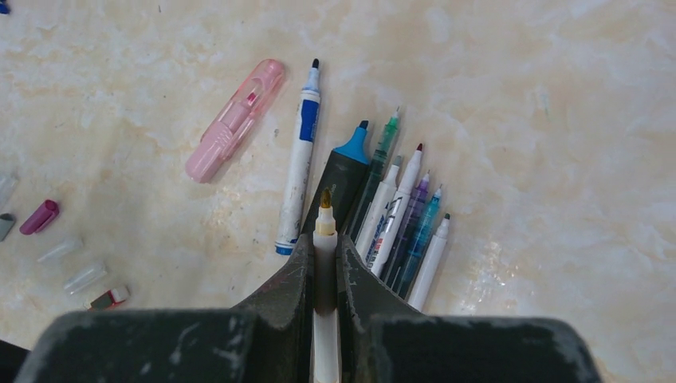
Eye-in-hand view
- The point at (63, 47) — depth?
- 32.0 centimetres.
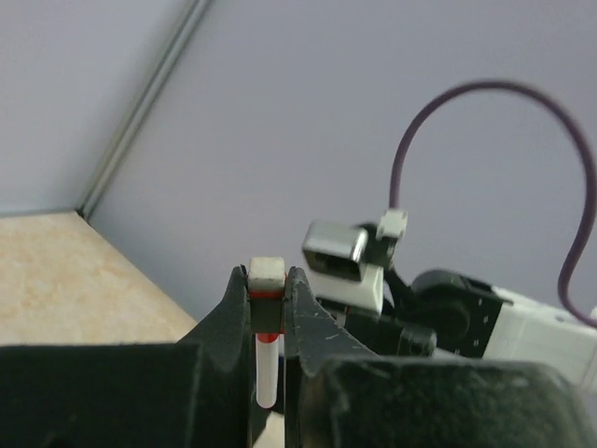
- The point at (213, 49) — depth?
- 73.9 centimetres.
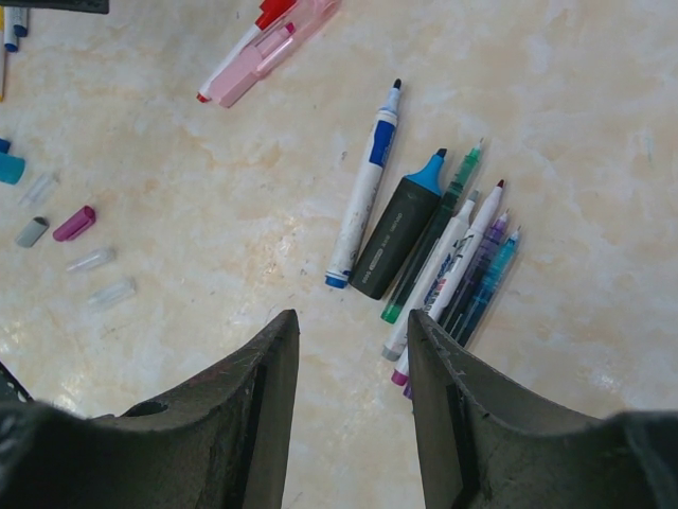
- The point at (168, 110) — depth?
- 38.1 centimetres.
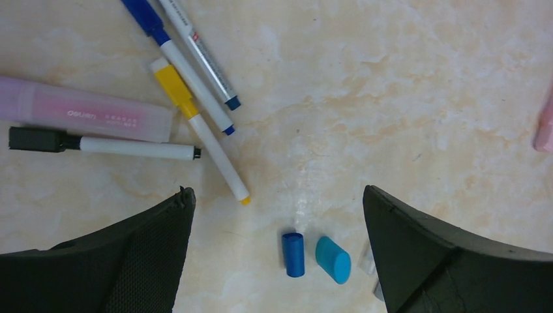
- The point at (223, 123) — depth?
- 19.5 centimetres.
